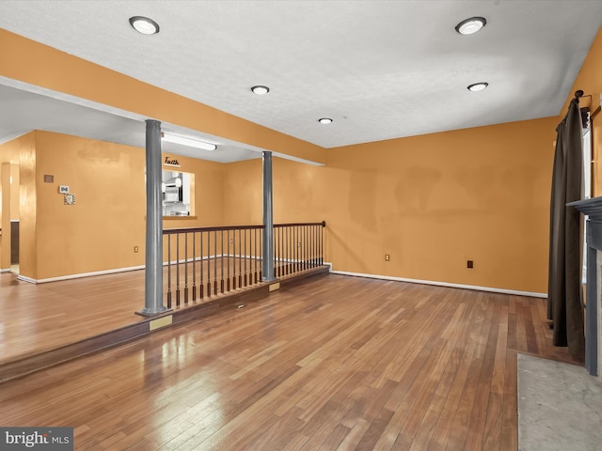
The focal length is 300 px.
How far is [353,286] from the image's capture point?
500 cm

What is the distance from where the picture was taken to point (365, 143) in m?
5.64

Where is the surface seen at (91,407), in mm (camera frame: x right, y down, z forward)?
(-1264, 1100, 1829)

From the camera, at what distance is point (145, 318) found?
304cm

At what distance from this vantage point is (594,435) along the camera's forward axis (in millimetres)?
1595

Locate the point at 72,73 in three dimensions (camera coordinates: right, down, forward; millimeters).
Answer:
(-1873, -1247, 2486)

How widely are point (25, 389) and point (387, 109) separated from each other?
432 centimetres

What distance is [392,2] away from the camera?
6.24 ft

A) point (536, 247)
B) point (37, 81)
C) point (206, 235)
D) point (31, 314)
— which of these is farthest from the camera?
point (206, 235)

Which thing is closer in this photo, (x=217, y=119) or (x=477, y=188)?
(x=217, y=119)

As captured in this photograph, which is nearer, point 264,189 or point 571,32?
point 571,32

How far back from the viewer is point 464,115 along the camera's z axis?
4.08 m

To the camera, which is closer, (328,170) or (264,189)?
(264,189)

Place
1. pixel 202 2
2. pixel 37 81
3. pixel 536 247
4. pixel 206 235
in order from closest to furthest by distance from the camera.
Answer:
1. pixel 202 2
2. pixel 37 81
3. pixel 536 247
4. pixel 206 235

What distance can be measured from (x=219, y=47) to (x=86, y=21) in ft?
2.91

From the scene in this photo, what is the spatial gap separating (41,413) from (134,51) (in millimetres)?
2603

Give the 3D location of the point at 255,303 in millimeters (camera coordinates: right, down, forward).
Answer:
(-623, 1060, 4137)

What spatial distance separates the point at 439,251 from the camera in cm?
496

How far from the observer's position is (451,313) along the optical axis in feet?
11.9

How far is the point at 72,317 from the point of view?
311cm

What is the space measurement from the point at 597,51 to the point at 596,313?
193 cm

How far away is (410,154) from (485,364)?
3637 mm

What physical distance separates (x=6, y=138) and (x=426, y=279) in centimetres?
760
